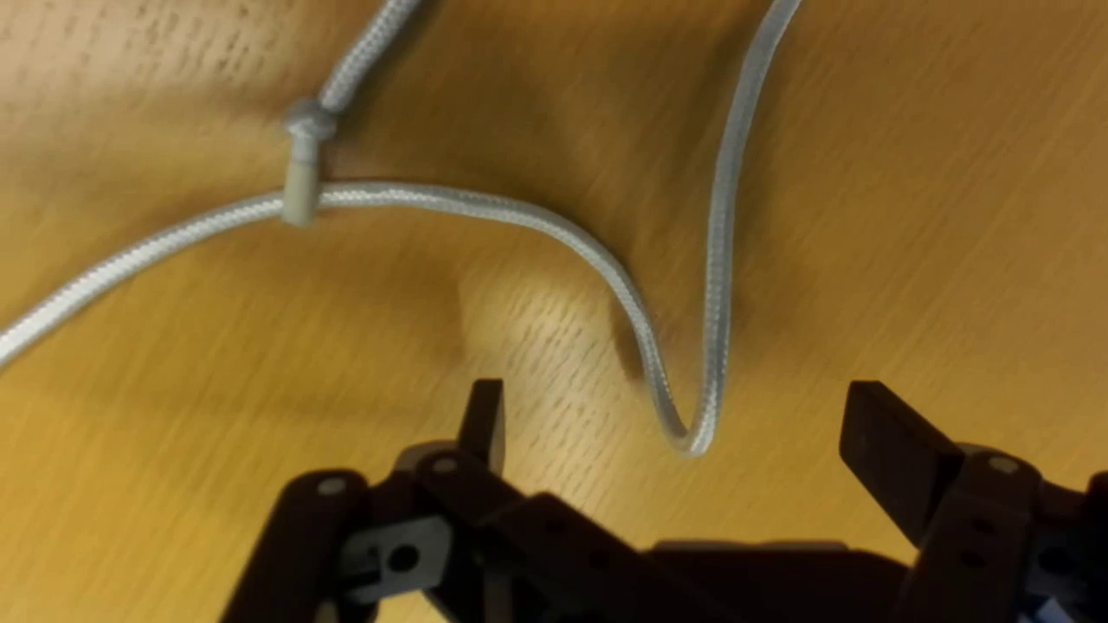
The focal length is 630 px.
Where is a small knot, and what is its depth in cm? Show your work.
Location: (309, 122)
Edge pixels: (287, 114), (336, 123)
Apparent size = sqrt((336 - 287)^2 + (123 - 114)^2) = 50 px
Real size: about 1.2 cm
Distance from the camera = focal length * real size / apparent size = 630 * 1.2 / 50 = 15.1 cm
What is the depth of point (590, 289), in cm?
18.8
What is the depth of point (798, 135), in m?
0.18
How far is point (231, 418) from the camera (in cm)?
17.9
